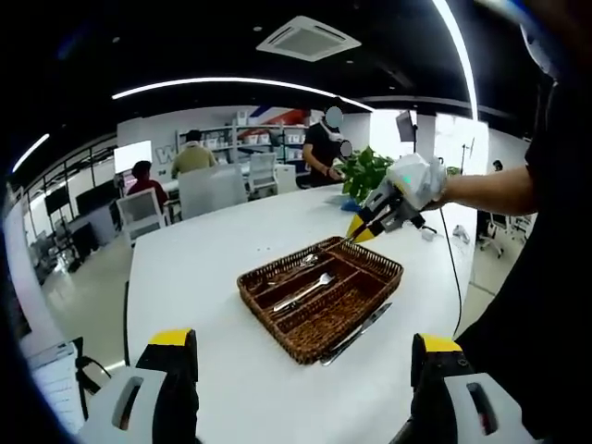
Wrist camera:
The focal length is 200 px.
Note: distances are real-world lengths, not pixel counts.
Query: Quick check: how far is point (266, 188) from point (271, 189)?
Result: 9.9 centimetres.
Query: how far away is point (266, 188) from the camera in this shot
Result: 325.7 centimetres.
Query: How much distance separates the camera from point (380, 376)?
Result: 25.9 centimetres.
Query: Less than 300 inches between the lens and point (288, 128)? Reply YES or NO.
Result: YES.
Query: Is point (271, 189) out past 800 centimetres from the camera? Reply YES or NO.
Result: NO.
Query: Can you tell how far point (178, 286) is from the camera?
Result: 46.0 centimetres.
